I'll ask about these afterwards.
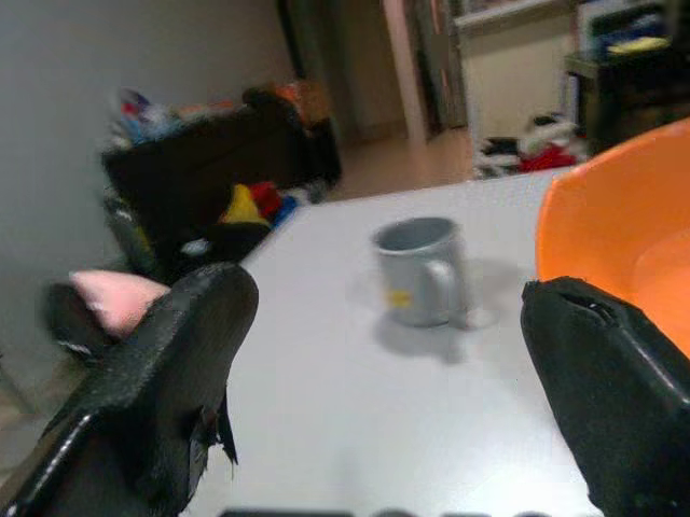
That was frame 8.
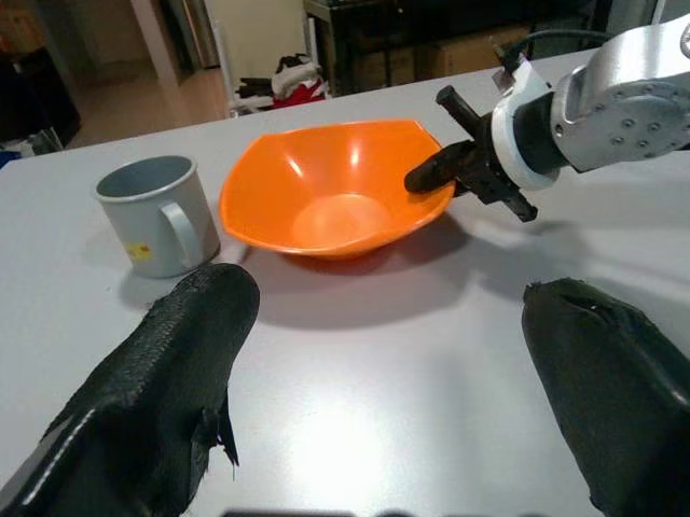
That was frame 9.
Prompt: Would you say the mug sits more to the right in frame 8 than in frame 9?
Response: Yes.

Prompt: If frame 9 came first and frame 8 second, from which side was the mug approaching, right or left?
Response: Left.

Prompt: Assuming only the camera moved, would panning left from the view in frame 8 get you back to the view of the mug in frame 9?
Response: No.

